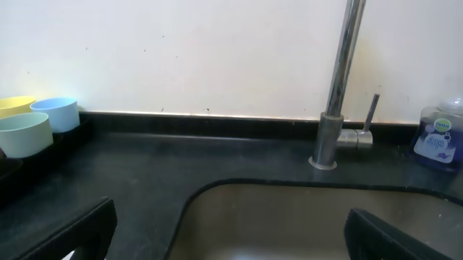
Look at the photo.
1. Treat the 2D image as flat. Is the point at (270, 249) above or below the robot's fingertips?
In the 2D image, the point at (270, 249) is below the robot's fingertips.
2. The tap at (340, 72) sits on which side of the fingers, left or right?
The tap at (340, 72) is positioned to the gripper's right.
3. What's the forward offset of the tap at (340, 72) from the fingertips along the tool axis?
Depth-wise, along the approach, the tap at (340, 72) lies in front of the fingers by 0.310 m.
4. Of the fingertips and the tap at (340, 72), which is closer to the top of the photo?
The tap at (340, 72) is closer to the top edge than the fingertips.
